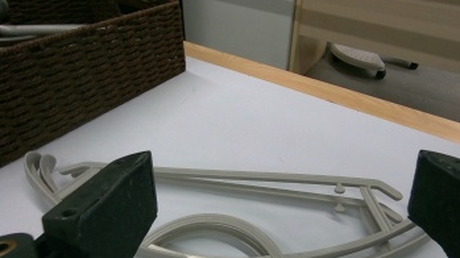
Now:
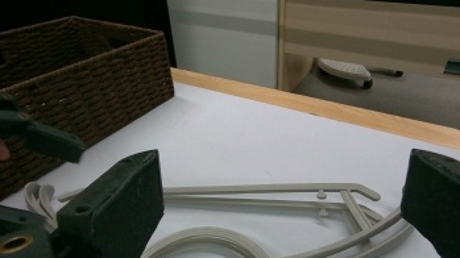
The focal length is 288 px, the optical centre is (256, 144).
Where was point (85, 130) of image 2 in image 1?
[90, 100]
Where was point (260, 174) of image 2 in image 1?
[273, 161]
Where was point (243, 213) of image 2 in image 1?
[253, 202]
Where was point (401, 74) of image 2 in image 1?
[416, 66]
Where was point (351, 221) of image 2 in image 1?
[368, 220]
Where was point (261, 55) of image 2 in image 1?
[274, 36]
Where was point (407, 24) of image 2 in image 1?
[431, 14]
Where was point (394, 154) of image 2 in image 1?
[415, 151]
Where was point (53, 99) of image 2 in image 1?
[58, 64]
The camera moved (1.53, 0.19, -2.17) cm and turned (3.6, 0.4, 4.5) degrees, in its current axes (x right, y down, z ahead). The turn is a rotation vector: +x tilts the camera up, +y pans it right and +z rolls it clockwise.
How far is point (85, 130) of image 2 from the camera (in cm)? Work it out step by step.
Match in image 1: (90, 100)
Lens distortion: small
Corrected for the turn = (90, 100) rotated by (-3.6, -0.4, -4.5) degrees = (86, 131)
Parallax in x = 86 − 85 = 1 px, too small to triangulate
Estimated depth ≈ 40.2 cm
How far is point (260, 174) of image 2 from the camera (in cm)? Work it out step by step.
Match in image 1: (273, 161)
Lens distortion: small
Corrected for the turn = (273, 161) rotated by (-3.6, -0.4, -4.5) degrees = (273, 178)
Parallax in x = 273 − 260 = 13 px
Pixels from centre = 273 − 256 = 17 px
Depth = (focal length × move right − pixels from centre × move ahead) / parallax = (288 × 1.53 − 17 × (-2.17)) / 13 = (440.64 − (-36.89)) / 13 = 477.53 / 13 = 36.7 cm
